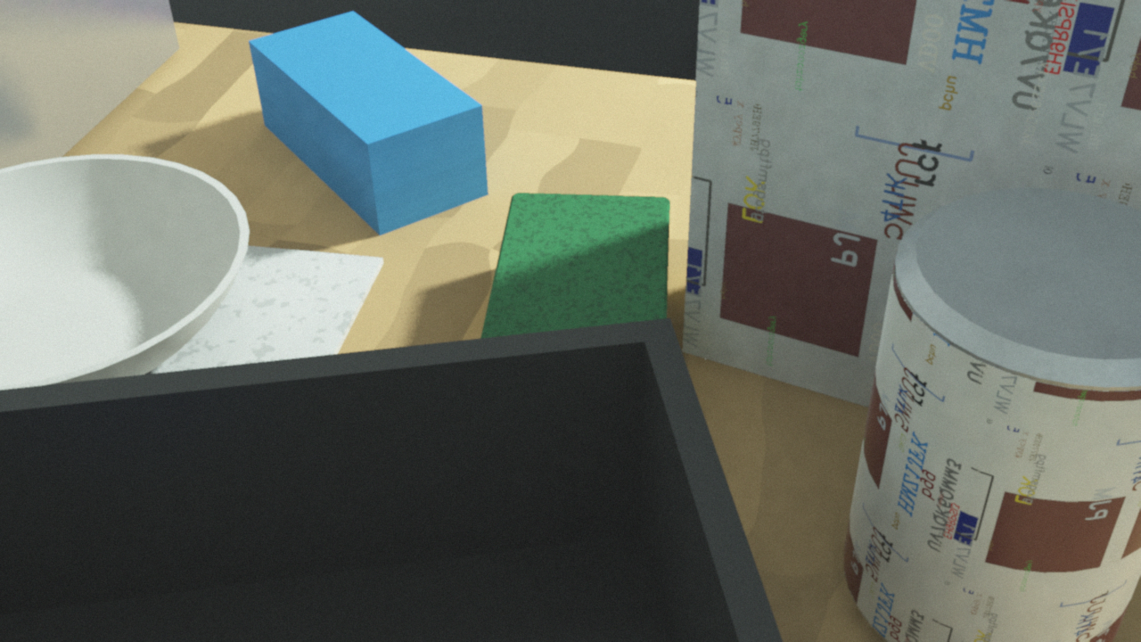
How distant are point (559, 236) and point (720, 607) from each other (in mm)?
199

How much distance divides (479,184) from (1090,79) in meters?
0.257

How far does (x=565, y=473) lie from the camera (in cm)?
34.0

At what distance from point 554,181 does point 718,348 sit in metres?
0.133

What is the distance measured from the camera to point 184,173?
46.0 cm

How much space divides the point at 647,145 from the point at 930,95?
0.217 m

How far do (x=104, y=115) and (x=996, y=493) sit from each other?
0.441 metres

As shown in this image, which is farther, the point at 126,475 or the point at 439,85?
the point at 439,85

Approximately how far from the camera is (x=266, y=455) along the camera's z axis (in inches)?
12.61

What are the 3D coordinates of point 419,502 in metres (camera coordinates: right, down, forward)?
(-0.041, 0.050, 0.339)

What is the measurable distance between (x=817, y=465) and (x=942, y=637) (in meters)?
0.084

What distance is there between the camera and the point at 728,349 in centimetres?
41.9

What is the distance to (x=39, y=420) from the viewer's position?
0.302 meters

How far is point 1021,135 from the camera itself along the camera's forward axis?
32.9 cm

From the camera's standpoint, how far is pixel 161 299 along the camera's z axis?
17.66 inches

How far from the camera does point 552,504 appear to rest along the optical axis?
1.139 feet

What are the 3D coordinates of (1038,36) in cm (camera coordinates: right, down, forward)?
(11.8, -7.2, 31.2)

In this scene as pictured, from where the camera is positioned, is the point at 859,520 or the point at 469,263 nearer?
the point at 859,520

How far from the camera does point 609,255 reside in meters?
0.422

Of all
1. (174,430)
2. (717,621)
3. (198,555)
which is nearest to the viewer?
(717,621)

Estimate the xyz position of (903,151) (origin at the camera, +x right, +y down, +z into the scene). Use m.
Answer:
(0.093, -0.048, 0.347)

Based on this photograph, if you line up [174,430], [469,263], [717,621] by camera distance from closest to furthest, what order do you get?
[717,621]
[174,430]
[469,263]

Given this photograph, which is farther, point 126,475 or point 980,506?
point 126,475
